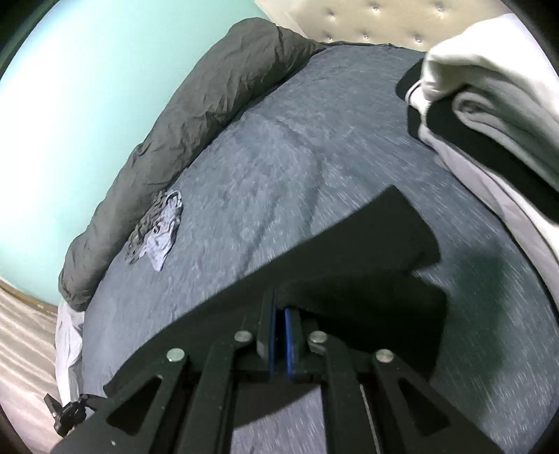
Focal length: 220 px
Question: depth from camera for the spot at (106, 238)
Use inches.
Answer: roughly 28.6in

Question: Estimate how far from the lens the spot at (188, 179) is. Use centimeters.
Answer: roughly 66.0cm

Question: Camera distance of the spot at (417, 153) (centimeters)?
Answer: roughly 24.6cm

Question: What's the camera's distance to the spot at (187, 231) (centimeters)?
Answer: roughly 50.9cm

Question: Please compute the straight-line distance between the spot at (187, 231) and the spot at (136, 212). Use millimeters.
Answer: roughly 403mm

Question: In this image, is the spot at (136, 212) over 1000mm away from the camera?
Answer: no

